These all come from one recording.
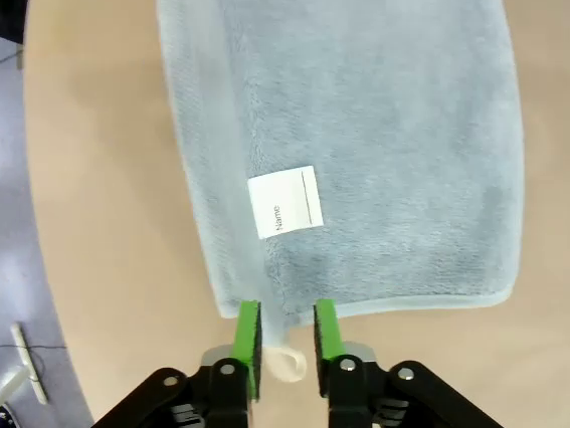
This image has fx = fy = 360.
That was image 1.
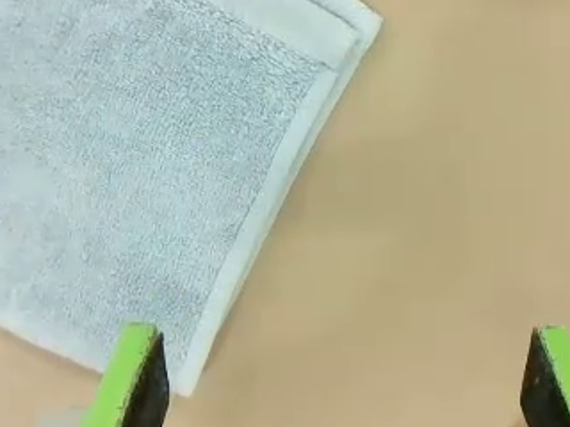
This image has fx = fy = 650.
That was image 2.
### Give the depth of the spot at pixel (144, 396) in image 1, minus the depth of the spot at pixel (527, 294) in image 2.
-18.3cm

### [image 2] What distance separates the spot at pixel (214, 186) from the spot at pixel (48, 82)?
~7.7cm

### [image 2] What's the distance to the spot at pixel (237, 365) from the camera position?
~26.1cm

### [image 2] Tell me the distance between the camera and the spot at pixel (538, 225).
~26.6cm

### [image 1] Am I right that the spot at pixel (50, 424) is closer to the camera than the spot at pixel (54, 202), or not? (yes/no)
No

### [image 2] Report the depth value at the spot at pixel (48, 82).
~23.6cm

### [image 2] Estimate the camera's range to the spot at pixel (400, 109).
~25.2cm

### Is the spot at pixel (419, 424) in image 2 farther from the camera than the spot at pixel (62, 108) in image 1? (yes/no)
Yes

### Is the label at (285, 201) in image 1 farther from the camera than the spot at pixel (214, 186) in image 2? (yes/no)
No

